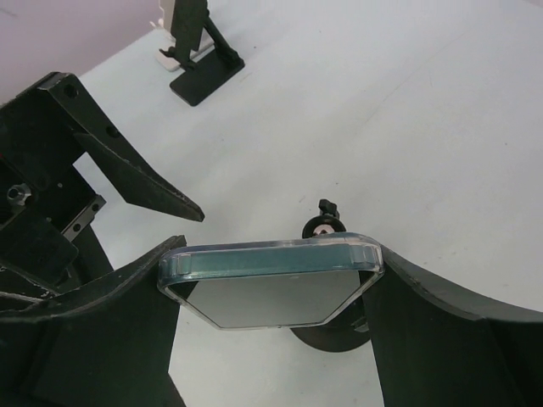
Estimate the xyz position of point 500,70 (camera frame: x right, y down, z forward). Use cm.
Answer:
(30.7, -18.5, 44.8)

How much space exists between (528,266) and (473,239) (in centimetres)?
5.5

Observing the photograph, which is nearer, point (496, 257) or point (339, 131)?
point (496, 257)

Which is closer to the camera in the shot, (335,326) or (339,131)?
(335,326)

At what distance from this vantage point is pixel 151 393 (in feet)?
0.330

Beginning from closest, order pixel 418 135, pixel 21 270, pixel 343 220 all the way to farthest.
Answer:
1. pixel 21 270
2. pixel 343 220
3. pixel 418 135

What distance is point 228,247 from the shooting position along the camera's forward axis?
0.105 meters

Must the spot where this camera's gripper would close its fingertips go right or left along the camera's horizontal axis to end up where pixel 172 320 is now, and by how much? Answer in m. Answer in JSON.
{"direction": "left", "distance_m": 0.037}

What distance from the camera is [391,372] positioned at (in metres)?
0.104

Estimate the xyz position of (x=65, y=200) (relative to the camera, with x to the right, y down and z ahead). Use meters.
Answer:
(-0.153, -0.004, 0.239)

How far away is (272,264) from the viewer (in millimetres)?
102

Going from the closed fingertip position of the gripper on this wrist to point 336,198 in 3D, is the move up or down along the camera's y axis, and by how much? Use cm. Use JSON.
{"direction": "up", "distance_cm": 2.6}

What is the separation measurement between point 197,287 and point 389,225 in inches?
12.32

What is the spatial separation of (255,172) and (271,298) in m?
0.327

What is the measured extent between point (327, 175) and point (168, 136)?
251 millimetres

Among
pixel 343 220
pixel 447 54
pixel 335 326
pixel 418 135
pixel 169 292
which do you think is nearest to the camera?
pixel 169 292

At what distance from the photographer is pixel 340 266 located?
10.2 cm

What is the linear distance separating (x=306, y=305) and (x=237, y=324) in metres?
0.051

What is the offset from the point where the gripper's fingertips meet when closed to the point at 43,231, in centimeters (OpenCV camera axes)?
(-14.1, -0.1, 5.2)

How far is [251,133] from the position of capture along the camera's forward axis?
0.474 metres

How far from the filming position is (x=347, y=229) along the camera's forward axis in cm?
38.7

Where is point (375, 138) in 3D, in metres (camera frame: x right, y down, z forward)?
(0.131, -0.088, 0.435)

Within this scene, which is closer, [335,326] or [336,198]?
[335,326]

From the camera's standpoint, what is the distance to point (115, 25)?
0.631 metres

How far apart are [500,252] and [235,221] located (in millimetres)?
297

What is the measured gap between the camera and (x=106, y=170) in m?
0.239

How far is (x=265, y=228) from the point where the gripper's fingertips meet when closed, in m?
0.257
